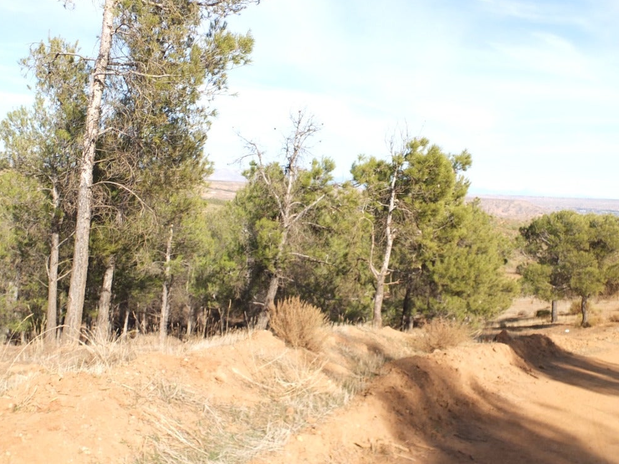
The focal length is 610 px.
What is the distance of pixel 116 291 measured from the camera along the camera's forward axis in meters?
22.8

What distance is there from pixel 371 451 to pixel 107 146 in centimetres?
969

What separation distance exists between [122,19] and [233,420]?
8.41 meters

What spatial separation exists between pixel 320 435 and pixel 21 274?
21.9m

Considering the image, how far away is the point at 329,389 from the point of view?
888 centimetres

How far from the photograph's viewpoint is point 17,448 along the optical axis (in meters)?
5.15

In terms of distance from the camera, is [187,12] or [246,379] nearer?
[246,379]

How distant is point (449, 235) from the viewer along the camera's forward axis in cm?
2237

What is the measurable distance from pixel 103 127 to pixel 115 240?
12.4 ft

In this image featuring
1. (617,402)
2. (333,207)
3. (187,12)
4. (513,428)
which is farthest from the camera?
(333,207)

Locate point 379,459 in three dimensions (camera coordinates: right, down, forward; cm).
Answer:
(82, 269, 703)

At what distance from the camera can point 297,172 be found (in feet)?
65.8

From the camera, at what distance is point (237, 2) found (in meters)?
12.4

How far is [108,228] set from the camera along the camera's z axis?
1559 cm

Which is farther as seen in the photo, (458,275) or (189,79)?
(458,275)

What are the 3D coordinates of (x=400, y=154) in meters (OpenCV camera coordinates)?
(3.11, -2.63, 21.01)

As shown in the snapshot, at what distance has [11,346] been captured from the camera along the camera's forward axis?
13.1m

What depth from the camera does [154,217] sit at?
13.8 meters

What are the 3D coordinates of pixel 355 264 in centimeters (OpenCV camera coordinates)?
(168, 119, 2206)

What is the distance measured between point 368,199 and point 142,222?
8.44 meters

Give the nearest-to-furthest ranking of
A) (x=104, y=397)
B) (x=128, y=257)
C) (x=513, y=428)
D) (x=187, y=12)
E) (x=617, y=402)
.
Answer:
(x=104, y=397) → (x=513, y=428) → (x=617, y=402) → (x=187, y=12) → (x=128, y=257)

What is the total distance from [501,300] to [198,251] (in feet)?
40.4

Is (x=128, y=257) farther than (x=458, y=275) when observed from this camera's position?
No
